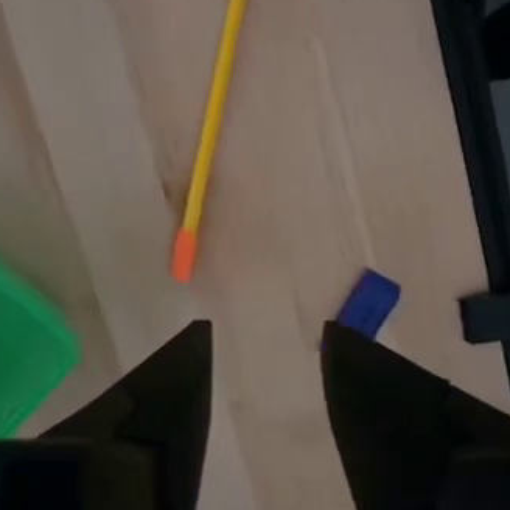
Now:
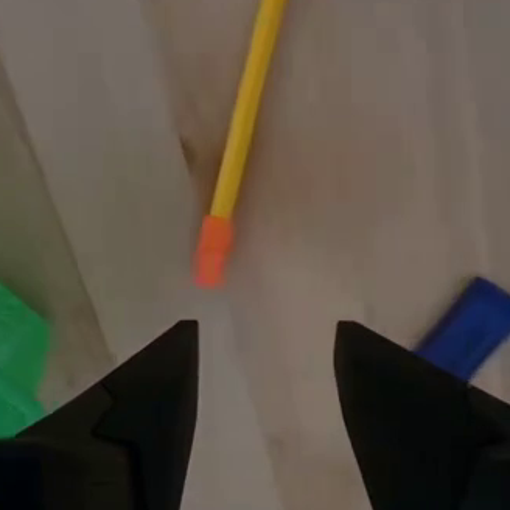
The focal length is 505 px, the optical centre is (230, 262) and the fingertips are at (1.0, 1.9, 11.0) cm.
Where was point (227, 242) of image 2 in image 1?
[195, 248]
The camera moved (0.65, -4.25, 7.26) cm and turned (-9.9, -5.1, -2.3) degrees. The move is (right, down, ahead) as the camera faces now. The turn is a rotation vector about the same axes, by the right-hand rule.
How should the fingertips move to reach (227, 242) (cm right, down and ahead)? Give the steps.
In image 1: (195, 248)
Lens distortion: small
Corrected for the turn = (195, 248) rotated by (9.9, 5.1, 2.3) degrees = (242, 159)
Disparity in y = 159 - 242 = -83 px
Pixels from centre = 159 - 262 = -103 px
Depth = (focal length * move down - pixels from centre * move ahead) / disparity = (505 * (-4.25) - (-103) * 7.26) / (-83) = (-2146.25 - (-747.78)) / (-83) = -1398.47 / (-83) = 16.8 cm
Right of the camera = (x - centre x) * depth / focal length = (227 - 230) * 16.8 / 505 = -0.1 cm
Down from the camera = (y - centre y) * depth / focal length = (242 - 262) * 16.8 / 505 = -0.7 cm
Offset = (right, down, depth) - fingertips = (-0.1, -0.7, 16.8) - (1.0, 1.9, 11.0) = (-1.1, -2.6, 5.8) cm
Between the fingers? no
